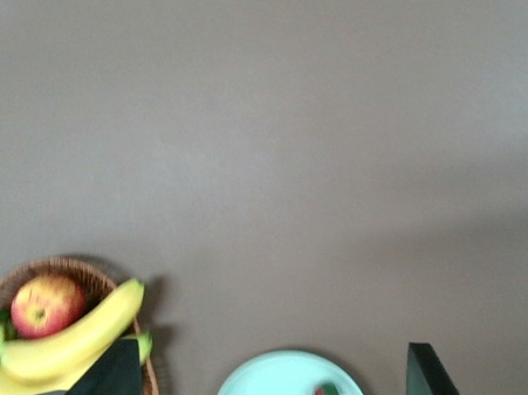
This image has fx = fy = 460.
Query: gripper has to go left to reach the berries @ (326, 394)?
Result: no
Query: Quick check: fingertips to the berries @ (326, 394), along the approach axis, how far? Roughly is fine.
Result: The berries @ (326, 394) is 14 in ahead.
